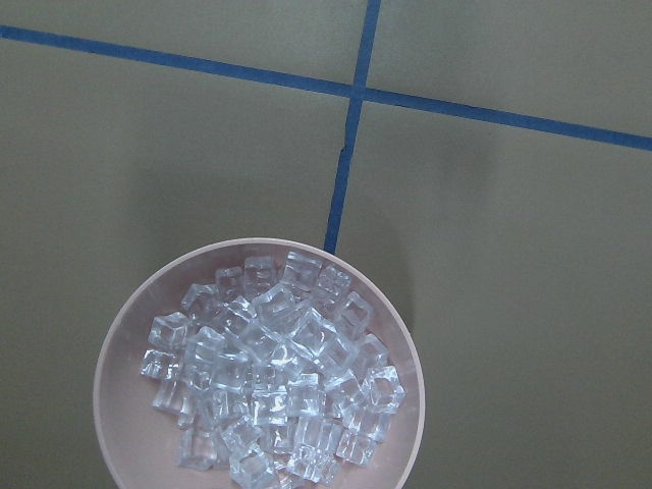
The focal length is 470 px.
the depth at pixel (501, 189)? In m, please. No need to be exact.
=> 0.38 metres
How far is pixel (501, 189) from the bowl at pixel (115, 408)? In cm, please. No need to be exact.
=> 32 centimetres
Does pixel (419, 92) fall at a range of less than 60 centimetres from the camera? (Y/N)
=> Y
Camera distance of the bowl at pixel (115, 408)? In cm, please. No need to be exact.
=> 30 centimetres
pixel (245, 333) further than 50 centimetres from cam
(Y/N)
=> N
